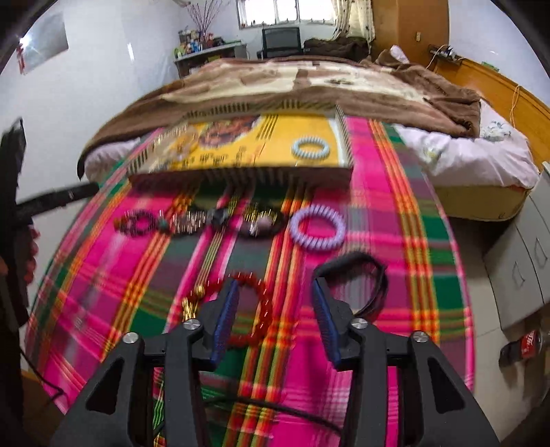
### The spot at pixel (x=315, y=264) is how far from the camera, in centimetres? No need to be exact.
18cm

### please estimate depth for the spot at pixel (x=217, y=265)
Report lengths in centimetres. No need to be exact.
19cm

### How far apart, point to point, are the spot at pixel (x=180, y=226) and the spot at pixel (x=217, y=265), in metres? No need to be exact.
0.07m

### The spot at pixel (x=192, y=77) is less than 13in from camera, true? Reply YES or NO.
NO

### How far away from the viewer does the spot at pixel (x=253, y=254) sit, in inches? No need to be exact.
8in

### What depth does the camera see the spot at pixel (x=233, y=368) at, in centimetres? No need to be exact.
13cm

